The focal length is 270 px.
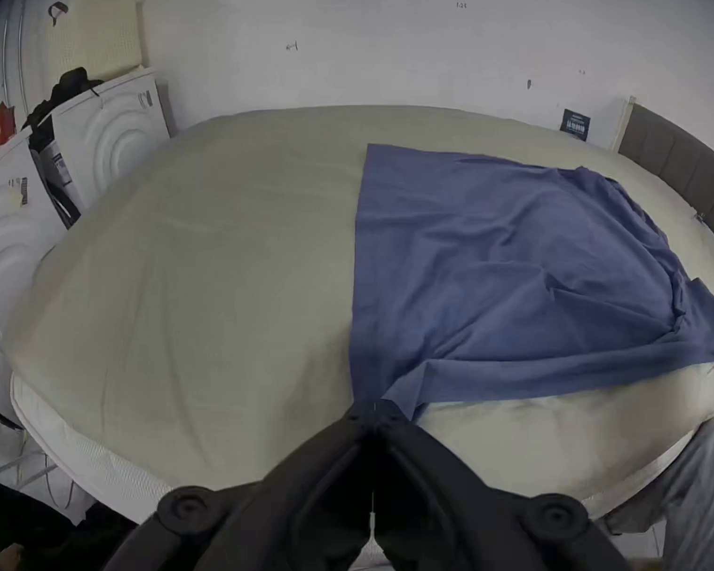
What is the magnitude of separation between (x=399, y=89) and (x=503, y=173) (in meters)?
0.769

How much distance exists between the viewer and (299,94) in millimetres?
896

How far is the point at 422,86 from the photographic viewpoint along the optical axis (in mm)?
842

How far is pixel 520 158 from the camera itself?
0.483 metres

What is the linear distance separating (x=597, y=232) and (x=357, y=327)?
347mm

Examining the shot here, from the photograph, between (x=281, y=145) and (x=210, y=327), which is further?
(x=281, y=145)

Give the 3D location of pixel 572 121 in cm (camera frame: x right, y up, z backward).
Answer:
(98.9, 78.8, -81.5)

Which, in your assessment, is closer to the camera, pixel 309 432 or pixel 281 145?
pixel 309 432

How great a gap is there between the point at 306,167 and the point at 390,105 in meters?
0.677

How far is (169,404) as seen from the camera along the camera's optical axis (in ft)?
0.573

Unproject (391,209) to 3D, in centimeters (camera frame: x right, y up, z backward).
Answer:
(4.2, 9.4, -31.7)

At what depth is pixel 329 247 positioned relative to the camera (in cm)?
28.3

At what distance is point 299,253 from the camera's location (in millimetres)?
279

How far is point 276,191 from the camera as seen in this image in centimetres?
37.3

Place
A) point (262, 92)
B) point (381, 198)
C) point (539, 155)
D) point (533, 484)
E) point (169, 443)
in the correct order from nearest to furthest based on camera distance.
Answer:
1. point (533, 484)
2. point (169, 443)
3. point (381, 198)
4. point (539, 155)
5. point (262, 92)

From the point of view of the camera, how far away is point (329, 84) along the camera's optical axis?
0.864 m

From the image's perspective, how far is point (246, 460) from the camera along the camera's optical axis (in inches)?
5.94

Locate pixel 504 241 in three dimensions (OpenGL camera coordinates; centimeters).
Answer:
(15.4, 4.8, -25.0)

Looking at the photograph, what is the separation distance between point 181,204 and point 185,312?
0.252m

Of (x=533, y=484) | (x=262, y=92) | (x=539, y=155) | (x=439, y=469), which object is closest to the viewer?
(x=439, y=469)

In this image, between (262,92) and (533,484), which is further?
(262,92)

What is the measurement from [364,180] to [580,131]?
4.255 ft

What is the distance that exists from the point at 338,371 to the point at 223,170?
467 mm
